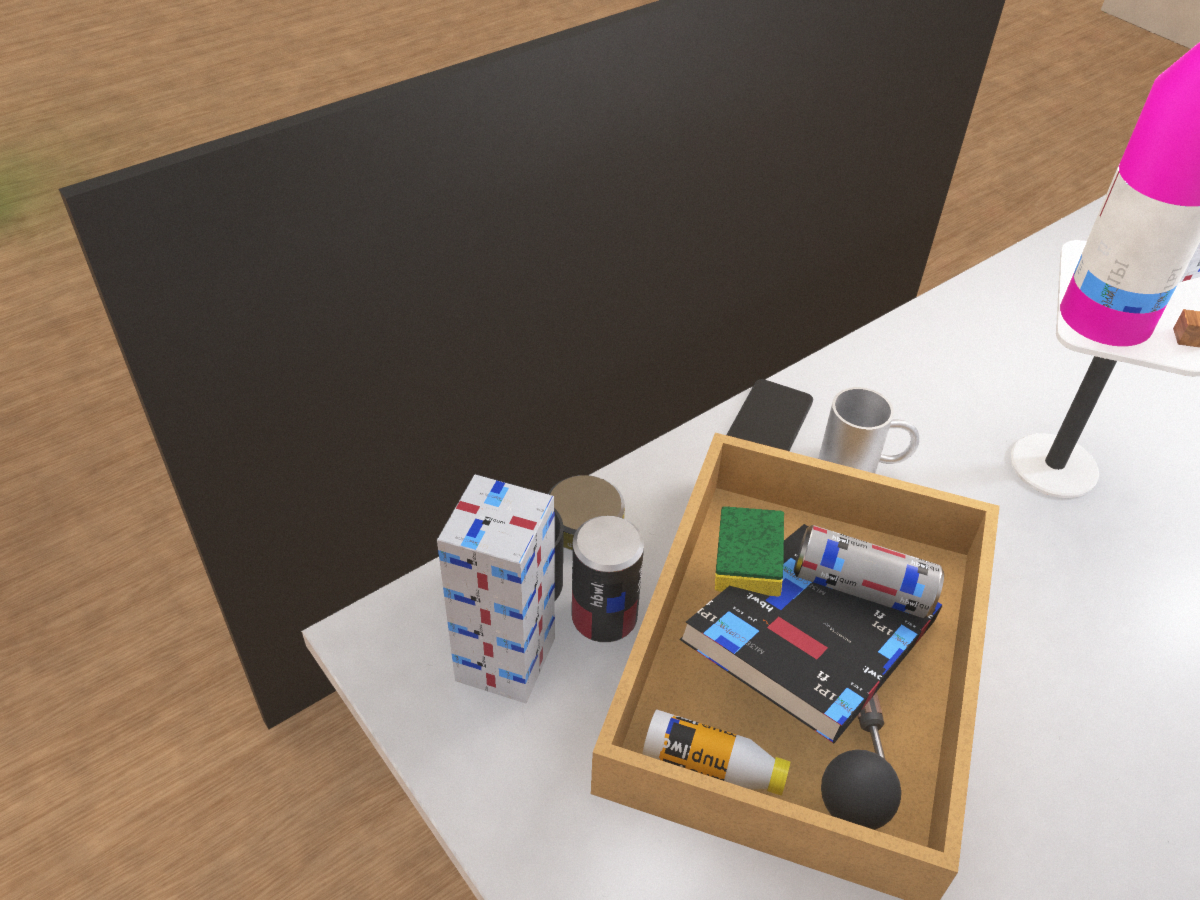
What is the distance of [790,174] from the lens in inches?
67.86

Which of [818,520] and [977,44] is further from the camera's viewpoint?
[977,44]

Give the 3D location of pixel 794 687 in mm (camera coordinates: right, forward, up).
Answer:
(167, 928, -204)

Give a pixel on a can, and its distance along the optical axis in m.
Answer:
[606, 578], 0.985 m

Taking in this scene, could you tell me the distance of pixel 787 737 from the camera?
995 mm

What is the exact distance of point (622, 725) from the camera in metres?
0.95

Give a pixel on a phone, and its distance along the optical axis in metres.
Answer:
(771, 415), 1.281 metres

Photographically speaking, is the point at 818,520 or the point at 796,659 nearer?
the point at 796,659

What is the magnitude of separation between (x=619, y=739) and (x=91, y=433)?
5.410 feet

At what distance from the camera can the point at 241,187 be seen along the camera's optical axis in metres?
1.14

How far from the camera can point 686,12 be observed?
4.518ft

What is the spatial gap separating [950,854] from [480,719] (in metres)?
0.42

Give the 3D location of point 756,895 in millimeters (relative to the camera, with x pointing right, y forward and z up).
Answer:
(130, 897, -369)

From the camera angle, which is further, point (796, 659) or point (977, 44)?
point (977, 44)

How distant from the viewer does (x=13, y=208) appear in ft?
8.95

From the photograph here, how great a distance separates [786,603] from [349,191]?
664 millimetres

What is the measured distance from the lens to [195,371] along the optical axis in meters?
1.24

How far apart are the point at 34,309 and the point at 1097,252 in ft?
7.48

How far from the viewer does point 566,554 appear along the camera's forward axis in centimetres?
113.9
